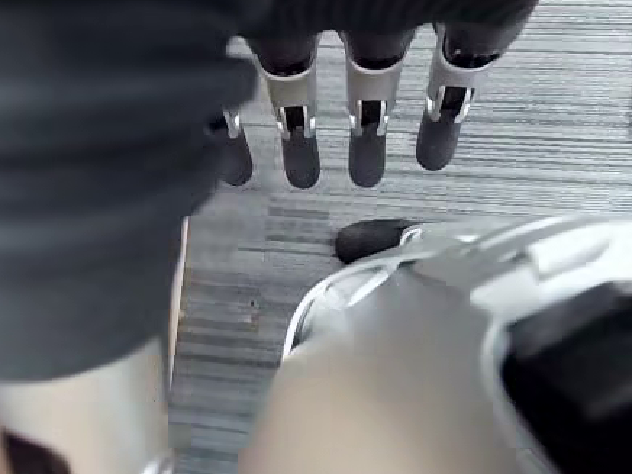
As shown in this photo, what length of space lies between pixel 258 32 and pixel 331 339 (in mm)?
87

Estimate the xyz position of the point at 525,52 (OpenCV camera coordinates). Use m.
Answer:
(0.274, -0.241, 0.594)

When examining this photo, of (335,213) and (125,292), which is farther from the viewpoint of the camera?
(335,213)

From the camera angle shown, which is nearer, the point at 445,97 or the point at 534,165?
the point at 445,97

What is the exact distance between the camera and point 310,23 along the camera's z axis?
0.256 feet

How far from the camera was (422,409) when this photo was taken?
0.325 ft

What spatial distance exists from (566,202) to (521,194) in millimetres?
55

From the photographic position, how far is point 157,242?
6.8cm

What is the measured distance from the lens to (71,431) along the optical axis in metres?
0.076

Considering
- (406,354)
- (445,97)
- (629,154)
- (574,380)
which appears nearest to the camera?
(574,380)

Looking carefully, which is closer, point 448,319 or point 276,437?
point 276,437

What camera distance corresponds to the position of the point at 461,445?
0.290 feet

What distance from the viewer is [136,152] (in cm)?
5.6

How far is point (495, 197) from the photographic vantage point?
1.931 feet

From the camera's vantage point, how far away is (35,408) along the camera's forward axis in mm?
72

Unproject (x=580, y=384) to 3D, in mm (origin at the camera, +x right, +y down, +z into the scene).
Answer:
(58, 33, 97)

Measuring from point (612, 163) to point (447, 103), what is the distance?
0.527 meters

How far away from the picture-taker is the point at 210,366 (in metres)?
0.644

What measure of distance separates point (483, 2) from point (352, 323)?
0.097m

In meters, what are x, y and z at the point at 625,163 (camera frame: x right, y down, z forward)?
(0.390, -0.093, 0.564)

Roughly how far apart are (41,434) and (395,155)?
58.1 cm

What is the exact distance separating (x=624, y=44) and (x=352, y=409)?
0.671 meters

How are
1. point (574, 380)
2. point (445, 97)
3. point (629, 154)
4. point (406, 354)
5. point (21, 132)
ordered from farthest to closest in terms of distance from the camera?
1. point (629, 154)
2. point (445, 97)
3. point (406, 354)
4. point (574, 380)
5. point (21, 132)
